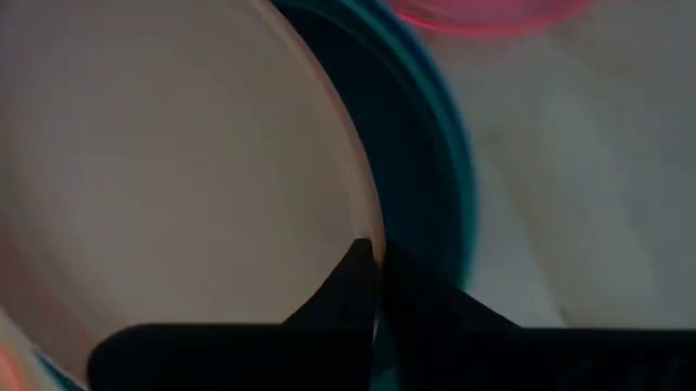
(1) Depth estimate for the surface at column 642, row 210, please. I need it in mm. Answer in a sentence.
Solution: From where the picture was taken, the surface at column 642, row 210 is about 165 mm away.
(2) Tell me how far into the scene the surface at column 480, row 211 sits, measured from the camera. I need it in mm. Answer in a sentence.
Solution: The distance from the camera to the surface at column 480, row 211 is 179 mm.
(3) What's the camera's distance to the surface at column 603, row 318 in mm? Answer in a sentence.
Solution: Measured from the camera, the surface at column 603, row 318 is 174 mm away.
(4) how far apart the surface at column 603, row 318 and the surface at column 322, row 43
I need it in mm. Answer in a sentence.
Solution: The distance separating the surface at column 603, row 318 and the surface at column 322, row 43 is roughly 197 mm.
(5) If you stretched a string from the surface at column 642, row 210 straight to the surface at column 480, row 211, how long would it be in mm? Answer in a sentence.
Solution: The vector from the surface at column 642, row 210 to the surface at column 480, row 211 has a length of 74 mm.
